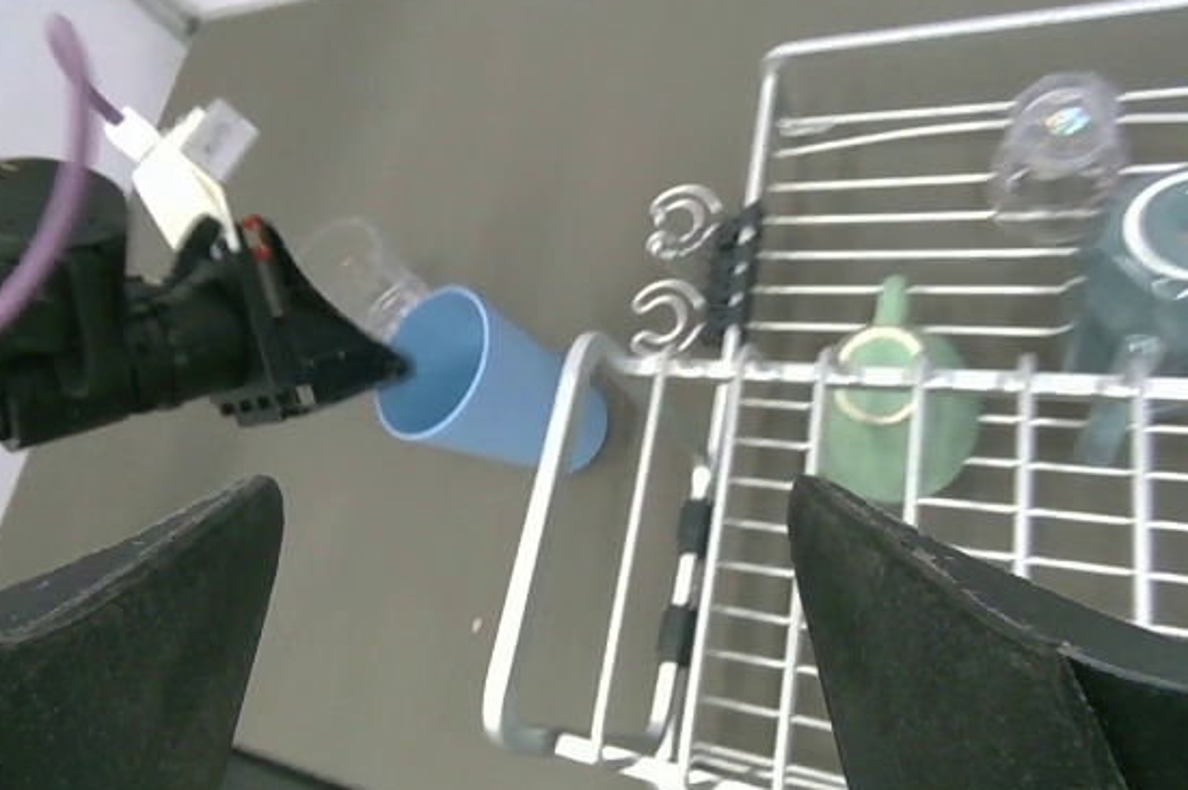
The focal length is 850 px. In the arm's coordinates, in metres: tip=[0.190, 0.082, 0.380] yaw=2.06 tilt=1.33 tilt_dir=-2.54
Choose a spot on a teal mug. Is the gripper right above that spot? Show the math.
Teal mug: pixel (1176, 255)
Where the gripper would land: (823, 674)
Error right in the picture: about 0.169 m
Error up in the picture: about 0.130 m
Picture right, in the arm's axes = (cos(yaw), sin(yaw)) = (cos(2.06), sin(2.06)) = (-0.470, 0.883)
Picture up, in the arm's axes = (-sin(yaw), cos(yaw)) = (-0.883, -0.470)
Move = error right * picture right + error up * picture up = 0.169 * (-0.470, 0.883) + 0.130 * (-0.883, -0.470) = (-0.194, 0.088) m
Target = tip + move = (0.190, 0.082) + (-0.194, 0.088) = (-0.004, 0.170) m
Length of the move = sqrt((-0.194)^2 + 0.088^2) = 0.213 m
Lined up (within 0.02 m)? 0.213 >= 0.02, so no
